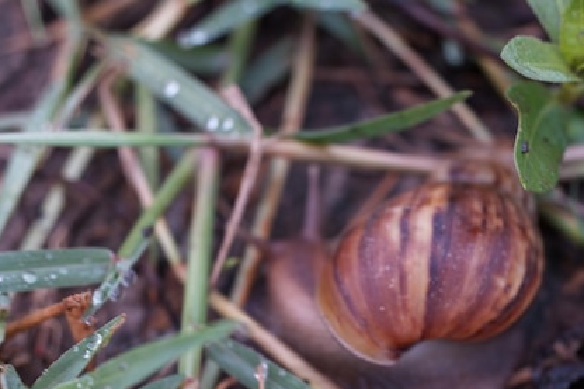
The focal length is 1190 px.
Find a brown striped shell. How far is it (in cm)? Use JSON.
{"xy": [433, 268], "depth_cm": 17.7}
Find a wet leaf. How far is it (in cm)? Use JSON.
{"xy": [538, 135], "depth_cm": 18.1}
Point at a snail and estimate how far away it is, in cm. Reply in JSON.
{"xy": [416, 297], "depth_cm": 17.7}
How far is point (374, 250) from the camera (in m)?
0.18
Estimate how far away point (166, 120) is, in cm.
22.1
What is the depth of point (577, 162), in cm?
21.5
